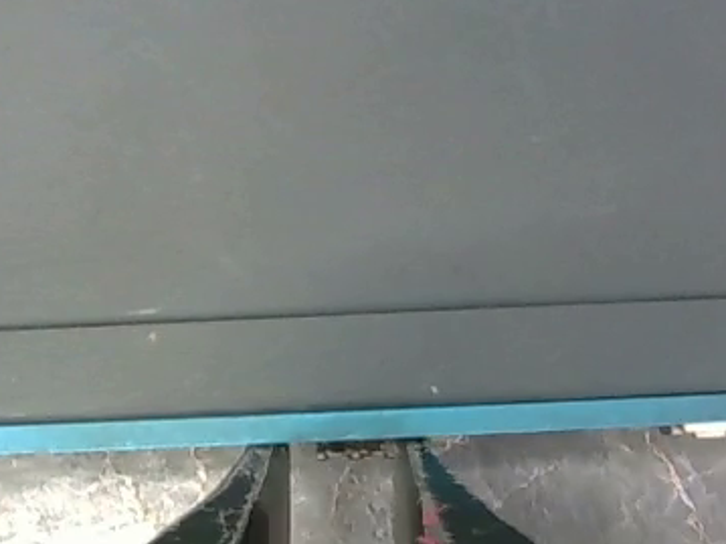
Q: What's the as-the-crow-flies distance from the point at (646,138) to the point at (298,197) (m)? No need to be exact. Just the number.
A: 0.06
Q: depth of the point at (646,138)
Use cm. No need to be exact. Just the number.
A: 13
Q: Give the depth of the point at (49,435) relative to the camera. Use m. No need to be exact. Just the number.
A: 0.13
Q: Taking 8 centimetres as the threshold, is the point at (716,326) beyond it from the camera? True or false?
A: True.
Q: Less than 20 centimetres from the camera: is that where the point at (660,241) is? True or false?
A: True.
